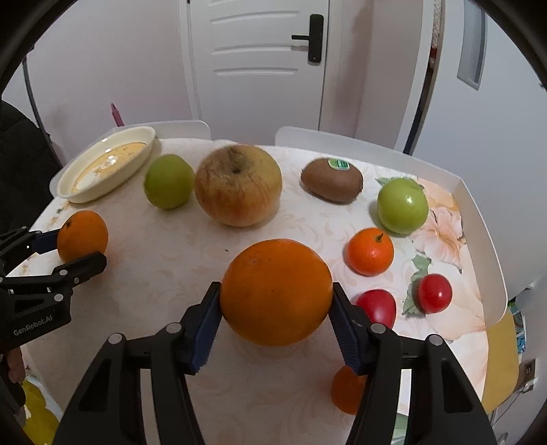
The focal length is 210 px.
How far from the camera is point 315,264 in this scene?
0.099 meters

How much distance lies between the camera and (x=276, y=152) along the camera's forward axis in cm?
26.4

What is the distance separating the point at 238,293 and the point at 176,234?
0.117m

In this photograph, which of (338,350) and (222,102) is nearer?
(338,350)

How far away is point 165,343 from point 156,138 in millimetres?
370

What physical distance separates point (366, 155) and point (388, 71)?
31.1 centimetres

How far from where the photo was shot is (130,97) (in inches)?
25.66

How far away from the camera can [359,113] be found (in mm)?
852

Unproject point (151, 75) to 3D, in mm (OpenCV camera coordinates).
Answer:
(-620, -802, 700)

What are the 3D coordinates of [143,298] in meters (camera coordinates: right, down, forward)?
(-0.103, 0.051, 0.138)

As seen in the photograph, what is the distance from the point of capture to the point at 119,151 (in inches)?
11.58

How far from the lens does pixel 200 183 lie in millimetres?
149

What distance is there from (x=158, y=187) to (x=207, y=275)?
0.096 meters

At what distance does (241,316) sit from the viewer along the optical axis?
89 mm

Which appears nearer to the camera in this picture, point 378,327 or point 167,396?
point 167,396

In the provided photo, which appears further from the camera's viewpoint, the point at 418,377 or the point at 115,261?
the point at 115,261

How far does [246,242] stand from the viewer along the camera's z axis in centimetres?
17.5

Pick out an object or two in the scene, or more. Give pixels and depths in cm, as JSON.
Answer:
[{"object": "orange", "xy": [275, 291], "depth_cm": 8.8}, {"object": "round table", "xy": [178, 260], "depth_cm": 16.2}, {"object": "cream dish", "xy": [103, 168], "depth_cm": 26.2}]
